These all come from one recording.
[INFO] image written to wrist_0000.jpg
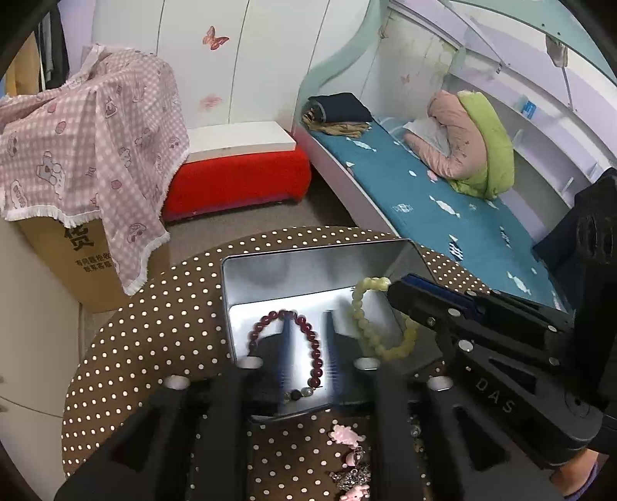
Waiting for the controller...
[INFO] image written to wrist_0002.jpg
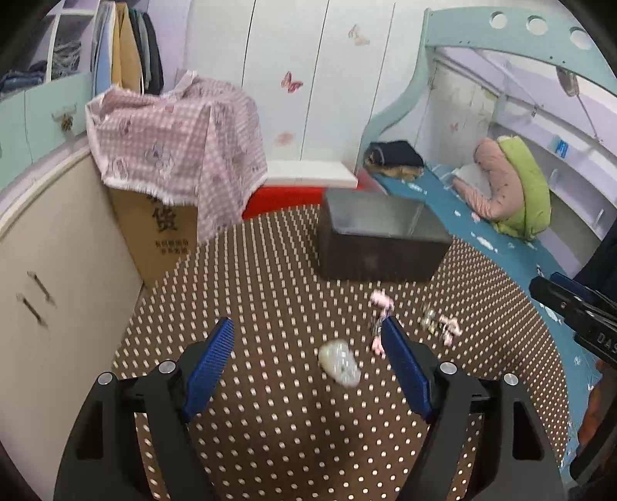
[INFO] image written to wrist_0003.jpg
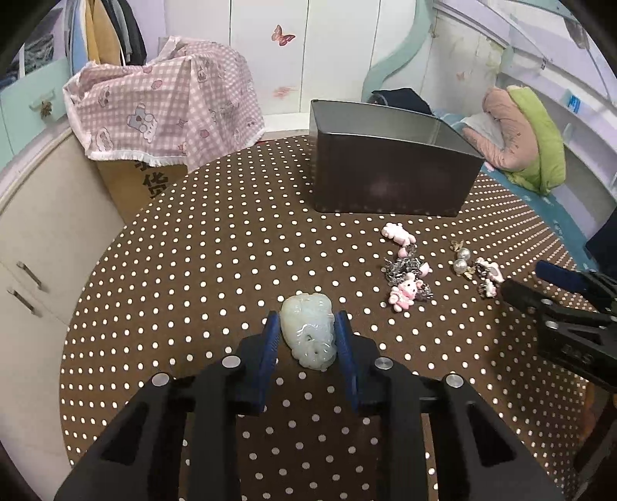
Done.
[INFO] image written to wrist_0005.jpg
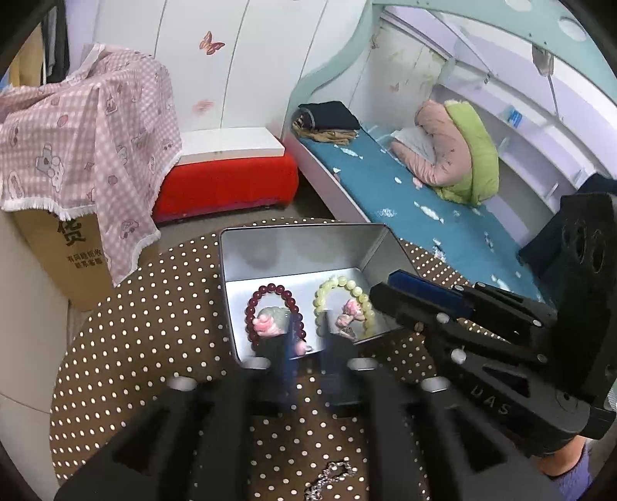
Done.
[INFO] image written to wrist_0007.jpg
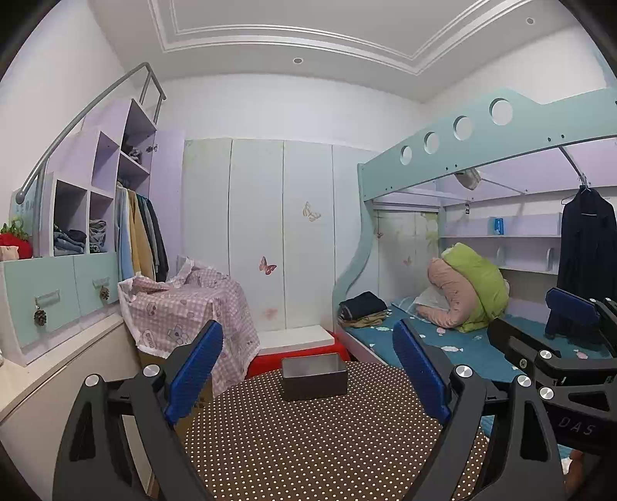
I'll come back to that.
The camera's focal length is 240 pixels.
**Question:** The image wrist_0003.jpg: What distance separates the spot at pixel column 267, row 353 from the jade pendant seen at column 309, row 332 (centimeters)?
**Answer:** Around 4 centimeters, point to point.

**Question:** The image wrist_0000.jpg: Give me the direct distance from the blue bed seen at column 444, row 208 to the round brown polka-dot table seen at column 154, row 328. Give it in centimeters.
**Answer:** My estimate is 109 centimeters.

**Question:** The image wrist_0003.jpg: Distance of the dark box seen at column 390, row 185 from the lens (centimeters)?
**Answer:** It's about 17 centimeters away.

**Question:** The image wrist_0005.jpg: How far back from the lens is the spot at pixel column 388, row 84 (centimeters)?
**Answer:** 127 centimeters or so.

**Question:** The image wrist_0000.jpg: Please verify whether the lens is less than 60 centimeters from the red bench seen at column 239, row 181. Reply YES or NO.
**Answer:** NO

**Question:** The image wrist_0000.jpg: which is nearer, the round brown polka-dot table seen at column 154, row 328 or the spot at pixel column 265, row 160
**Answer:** The closer one is the round brown polka-dot table seen at column 154, row 328.

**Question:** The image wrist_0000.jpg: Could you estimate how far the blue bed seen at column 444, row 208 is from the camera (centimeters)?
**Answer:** 93 centimeters from the camera.

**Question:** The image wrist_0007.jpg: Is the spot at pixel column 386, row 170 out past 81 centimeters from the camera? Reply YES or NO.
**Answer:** YES

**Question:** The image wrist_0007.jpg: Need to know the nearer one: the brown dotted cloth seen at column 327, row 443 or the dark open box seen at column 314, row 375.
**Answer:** The brown dotted cloth, by the look of it.

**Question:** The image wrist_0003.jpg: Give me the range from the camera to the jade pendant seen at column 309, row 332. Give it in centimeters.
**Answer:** I'd estimate 12 centimeters.

